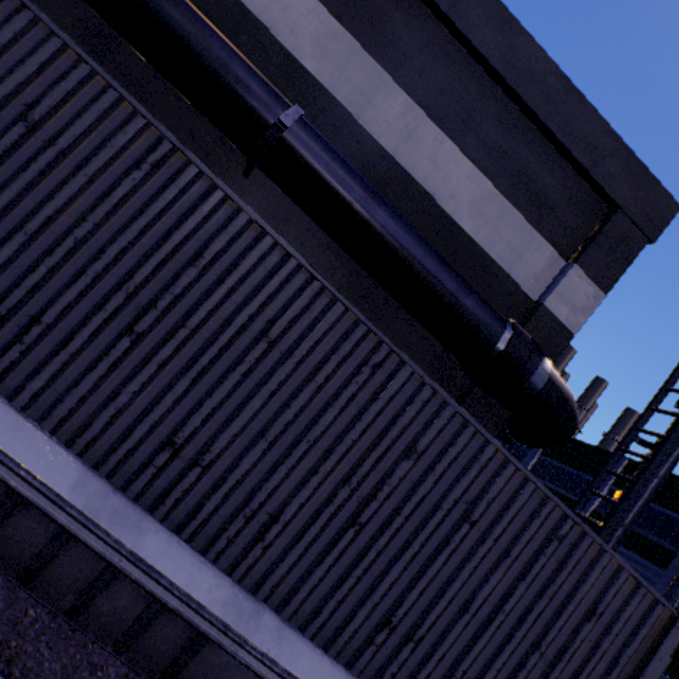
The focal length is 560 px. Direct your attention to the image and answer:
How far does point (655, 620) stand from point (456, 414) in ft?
9.95

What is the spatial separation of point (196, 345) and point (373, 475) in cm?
194

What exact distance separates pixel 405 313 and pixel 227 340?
587 centimetres

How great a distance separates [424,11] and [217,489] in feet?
30.1

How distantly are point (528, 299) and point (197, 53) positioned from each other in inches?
282

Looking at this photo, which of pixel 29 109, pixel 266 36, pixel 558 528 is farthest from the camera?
pixel 266 36

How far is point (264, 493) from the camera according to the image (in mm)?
4831

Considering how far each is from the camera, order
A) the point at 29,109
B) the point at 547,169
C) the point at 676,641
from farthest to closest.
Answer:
the point at 547,169 > the point at 676,641 > the point at 29,109

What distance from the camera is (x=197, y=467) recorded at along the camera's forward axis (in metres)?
4.67

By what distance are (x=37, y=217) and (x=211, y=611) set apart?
11.1 feet

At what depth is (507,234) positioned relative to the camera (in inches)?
415

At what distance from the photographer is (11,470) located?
4.12 metres

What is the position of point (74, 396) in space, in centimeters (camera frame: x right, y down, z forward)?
(-208, 43, 438)

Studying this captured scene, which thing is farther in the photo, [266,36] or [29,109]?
[266,36]

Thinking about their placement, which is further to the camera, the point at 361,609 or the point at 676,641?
the point at 676,641

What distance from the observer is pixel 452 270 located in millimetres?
8878

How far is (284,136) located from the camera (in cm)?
785

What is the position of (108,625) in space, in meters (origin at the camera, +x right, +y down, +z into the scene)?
(-1.81, 2.21, 4.50)

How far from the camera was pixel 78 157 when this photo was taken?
4.29 m

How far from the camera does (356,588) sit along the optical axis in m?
5.14

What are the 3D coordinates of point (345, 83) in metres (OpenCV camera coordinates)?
(0.10, -4.49, 9.55)

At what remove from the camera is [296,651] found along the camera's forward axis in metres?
4.89
